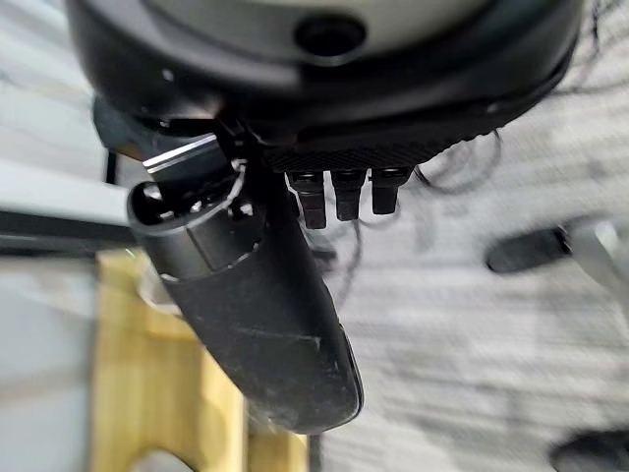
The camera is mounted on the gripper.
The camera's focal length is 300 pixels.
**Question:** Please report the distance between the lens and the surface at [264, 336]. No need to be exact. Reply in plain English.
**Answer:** The z-distance from the camera to the surface at [264, 336] is 8 centimeters.

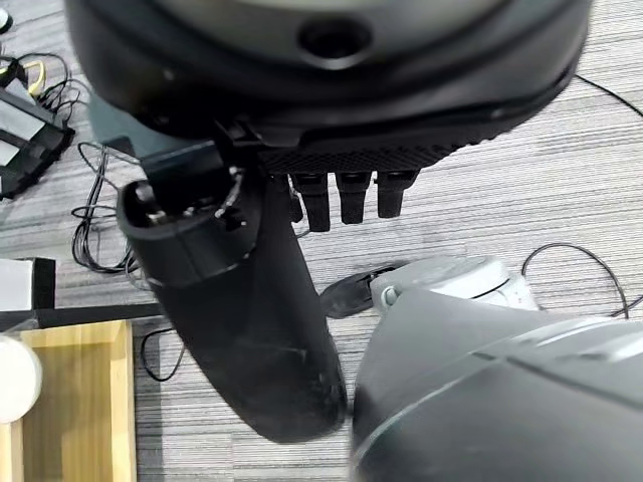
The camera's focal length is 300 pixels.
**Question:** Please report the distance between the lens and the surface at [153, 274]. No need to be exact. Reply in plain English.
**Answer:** The z-distance from the camera to the surface at [153, 274] is 6 centimeters.

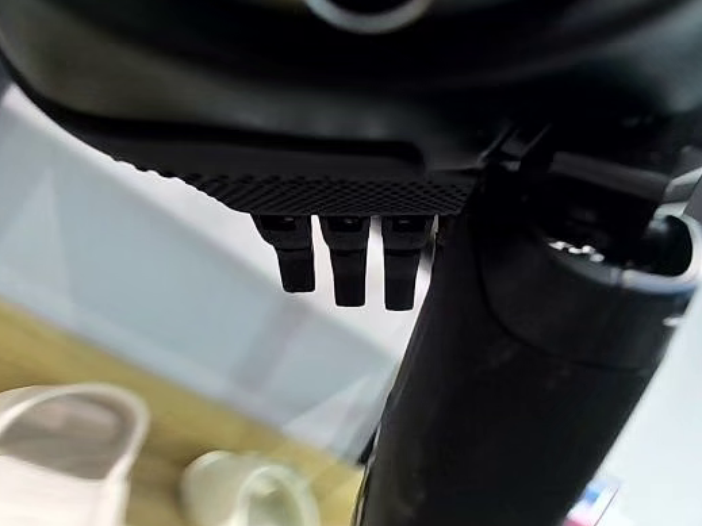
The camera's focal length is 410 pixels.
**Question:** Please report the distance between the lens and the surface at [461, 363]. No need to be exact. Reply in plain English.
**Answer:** The z-distance from the camera to the surface at [461, 363] is 6 centimeters.

